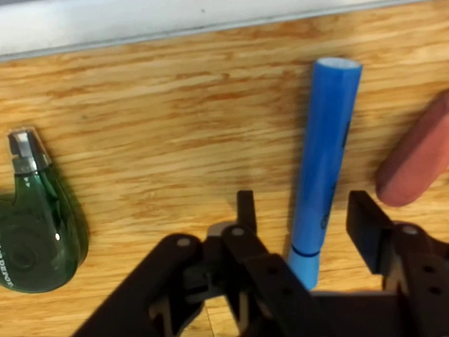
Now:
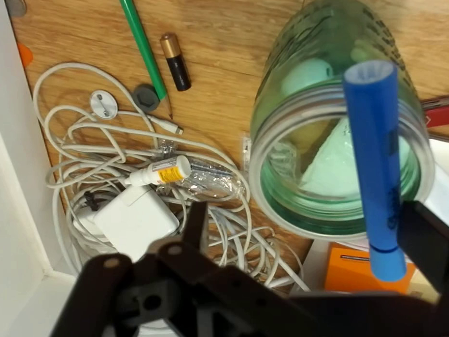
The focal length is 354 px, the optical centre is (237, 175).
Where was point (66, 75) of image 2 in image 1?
out of view
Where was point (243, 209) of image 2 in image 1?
out of view
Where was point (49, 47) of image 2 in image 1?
out of view
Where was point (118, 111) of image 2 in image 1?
out of view
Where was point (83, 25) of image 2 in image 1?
out of view
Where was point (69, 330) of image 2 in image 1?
on the gripper
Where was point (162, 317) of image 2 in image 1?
on the gripper
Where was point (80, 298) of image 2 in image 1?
on the gripper
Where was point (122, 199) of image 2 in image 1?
out of view
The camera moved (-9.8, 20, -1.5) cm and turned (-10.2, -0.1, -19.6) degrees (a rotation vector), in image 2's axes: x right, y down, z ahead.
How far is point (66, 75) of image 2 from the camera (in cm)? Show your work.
In image 1: out of view, so can't triangulate
Depth: about 35.6 cm
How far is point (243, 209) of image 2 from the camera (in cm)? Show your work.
In image 1: out of view, so can't triangulate
Depth: about 40.6 cm
